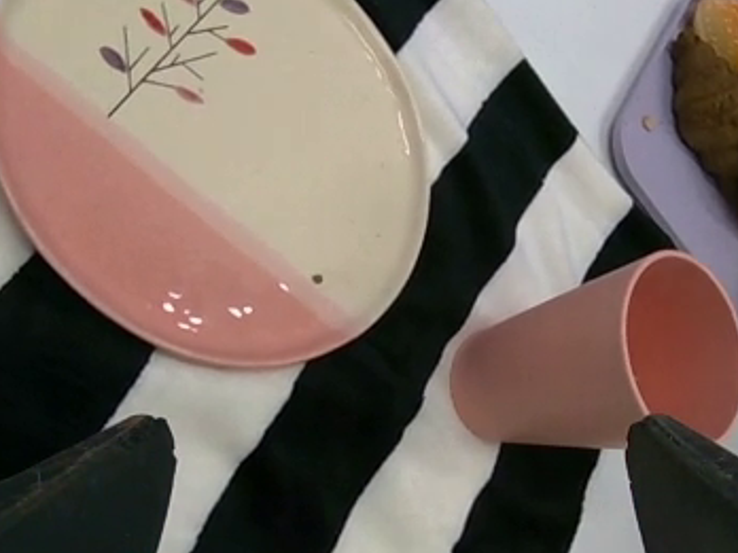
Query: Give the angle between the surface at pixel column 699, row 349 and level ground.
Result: 79°
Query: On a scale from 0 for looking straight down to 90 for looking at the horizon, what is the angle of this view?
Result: 37°
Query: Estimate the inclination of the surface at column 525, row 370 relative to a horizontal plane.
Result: 80°
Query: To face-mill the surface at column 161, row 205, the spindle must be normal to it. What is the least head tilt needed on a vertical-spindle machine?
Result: 1°
